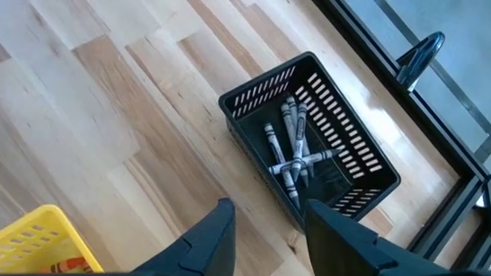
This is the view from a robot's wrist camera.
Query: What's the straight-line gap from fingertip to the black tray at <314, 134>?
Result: I estimate 8.9 in.
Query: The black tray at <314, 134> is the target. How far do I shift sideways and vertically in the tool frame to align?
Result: It's 2.4 in right and 1.1 in down.
